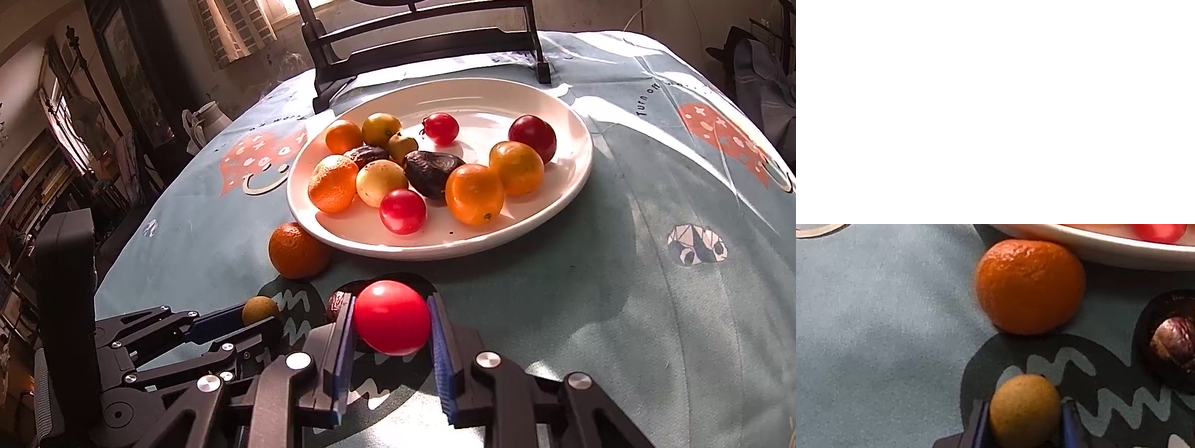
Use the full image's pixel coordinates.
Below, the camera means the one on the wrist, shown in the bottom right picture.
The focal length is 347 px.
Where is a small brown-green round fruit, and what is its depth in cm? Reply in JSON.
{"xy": [1025, 419], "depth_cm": 11.0}
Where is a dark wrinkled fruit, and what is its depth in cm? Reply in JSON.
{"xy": [1191, 345], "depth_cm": 12.4}
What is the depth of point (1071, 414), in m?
0.11
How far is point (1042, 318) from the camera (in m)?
0.14
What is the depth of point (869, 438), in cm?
12.1
